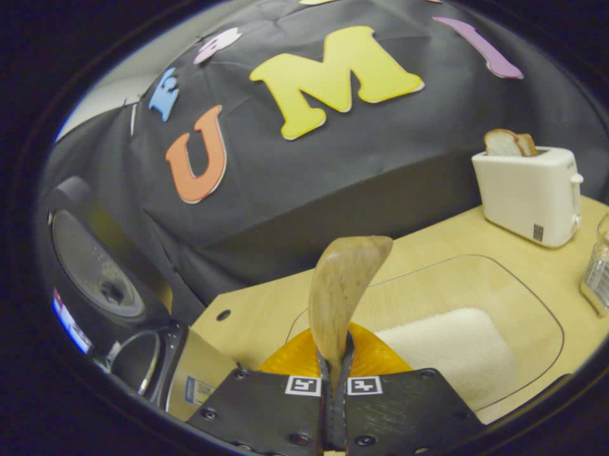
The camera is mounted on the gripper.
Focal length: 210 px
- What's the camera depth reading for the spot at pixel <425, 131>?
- ~37.1 cm.
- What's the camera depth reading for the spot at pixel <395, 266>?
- ~37.0 cm.
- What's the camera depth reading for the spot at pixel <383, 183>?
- ~46.9 cm.
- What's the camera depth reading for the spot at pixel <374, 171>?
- ~46.3 cm.
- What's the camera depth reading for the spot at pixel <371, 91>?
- ~37.4 cm.
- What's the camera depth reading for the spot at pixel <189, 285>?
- ~94.2 cm.
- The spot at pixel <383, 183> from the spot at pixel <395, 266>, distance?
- ~23.1 cm.
